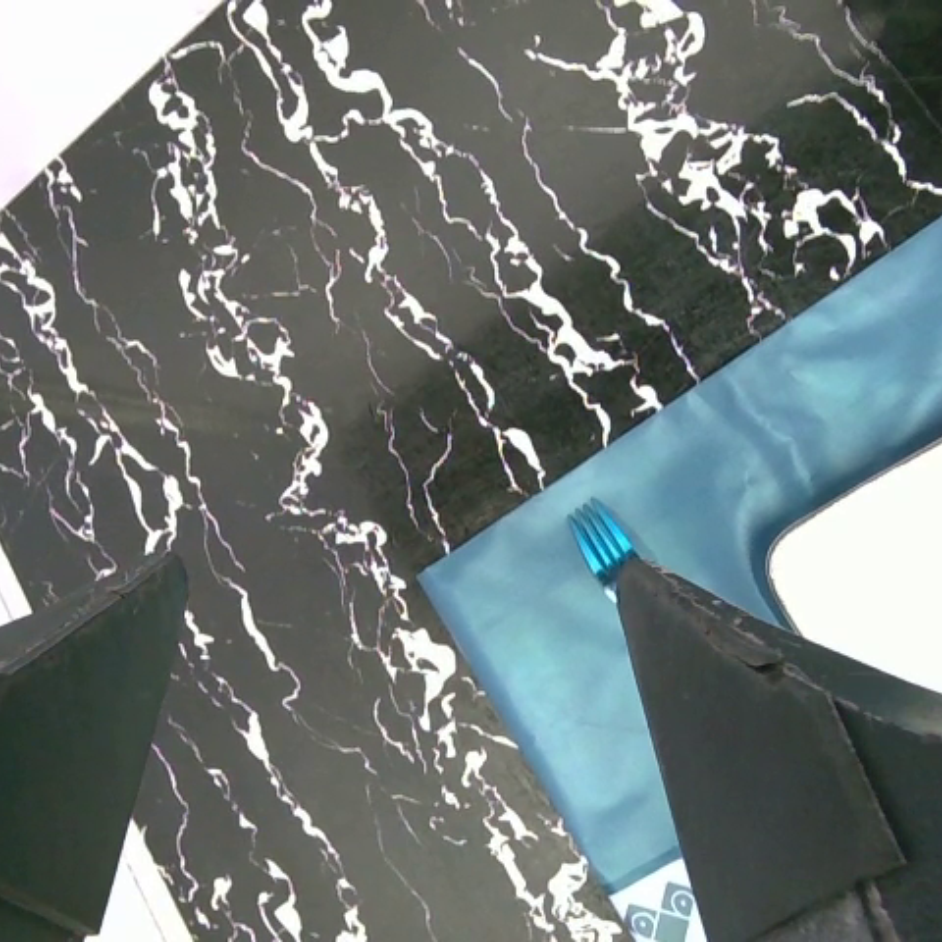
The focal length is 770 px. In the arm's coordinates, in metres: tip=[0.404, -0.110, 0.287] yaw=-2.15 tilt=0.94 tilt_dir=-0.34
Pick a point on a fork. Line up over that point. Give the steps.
Fork: pixel (607, 548)
Where the gripper would land: (564, 532)
Gap right in the picture ≈ 0.022 m
Gap up in the picture ≈ -0.007 m
Picture right, in the arm's axes = (cos(yaw), sin(yaw)) = (cos(-2.15), sin(-2.15)) = (-0.547, -0.837)
Picture up, in the arm's axes = (-sin(yaw), cos(yaw)) = (0.837, -0.547)
Move = gap right * picture right + gap up * picture up = 0.022 * (-0.547, -0.837) + (-0.007) * (0.837, -0.547) = (-0.018, -0.015) m
Goal = tip + move = (0.404, -0.110) + (-0.018, -0.015) = (0.386, -0.125) m
Length of the move = sqrt((-0.018)^2 + (-0.015)^2) = 0.023 m
Lined up before the move (within 0.02 m)? 0.023 >= 0.02, so no
